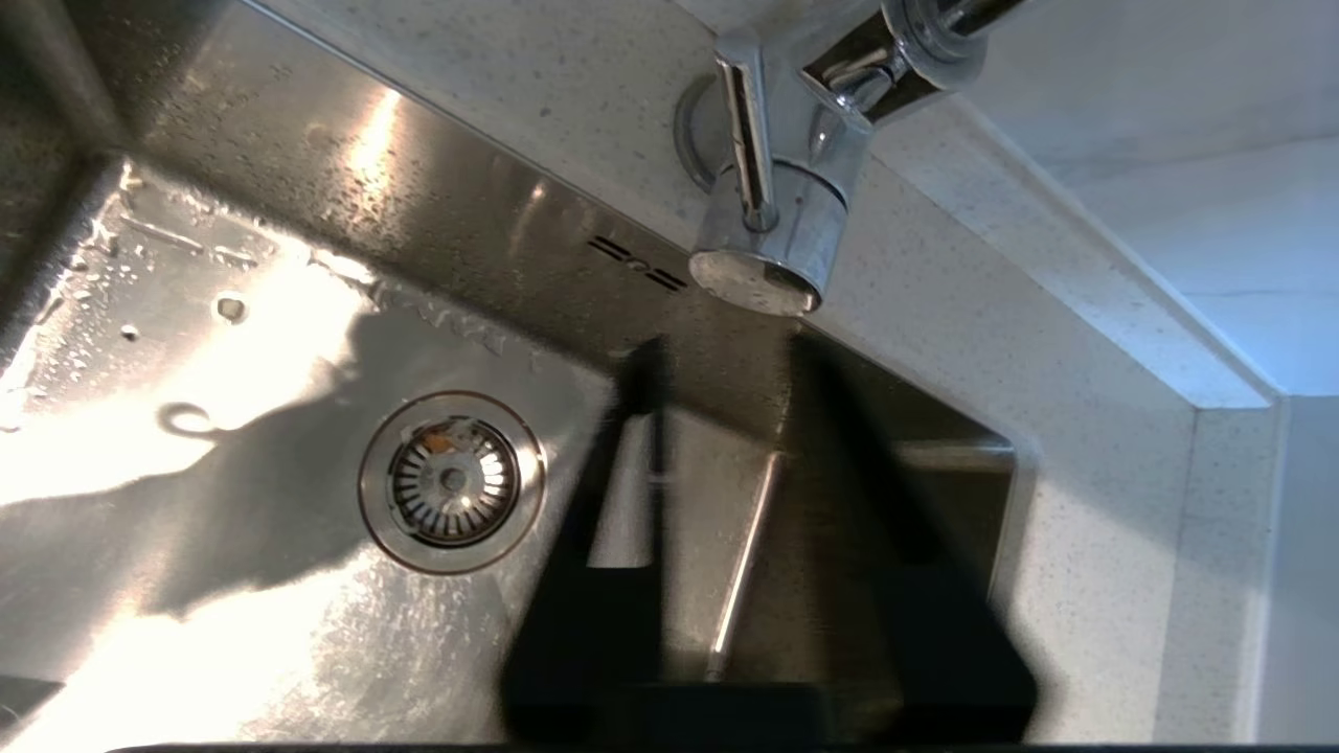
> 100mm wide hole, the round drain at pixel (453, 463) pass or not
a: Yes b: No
b: No
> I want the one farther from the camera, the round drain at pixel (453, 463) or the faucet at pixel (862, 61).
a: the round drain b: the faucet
a: the round drain
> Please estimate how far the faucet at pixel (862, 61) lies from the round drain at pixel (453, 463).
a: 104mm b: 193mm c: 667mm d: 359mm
d: 359mm
